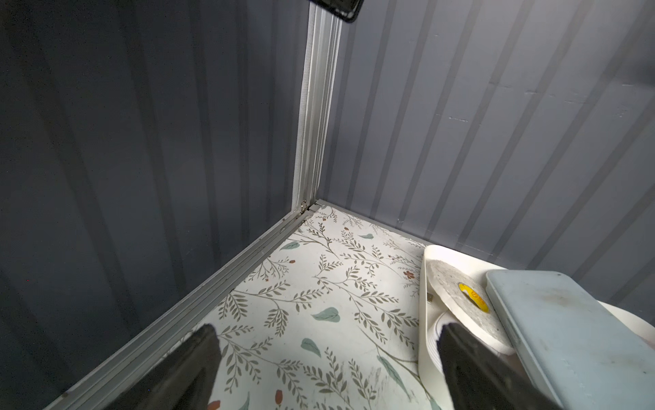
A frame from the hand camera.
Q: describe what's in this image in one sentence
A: A wrist-camera view of a corner with grey ribbed walls and a leaf-patterned white surface, with a white tray at the lower right holding a pale blue flat-topped object and a light round-edged item with a yellow mark.
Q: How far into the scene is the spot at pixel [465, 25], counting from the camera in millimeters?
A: 321 mm
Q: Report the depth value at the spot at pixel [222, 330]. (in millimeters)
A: 225 mm
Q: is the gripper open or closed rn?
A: It's open, with the two dark fingers spread apart.
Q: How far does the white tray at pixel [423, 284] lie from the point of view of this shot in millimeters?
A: 275 mm
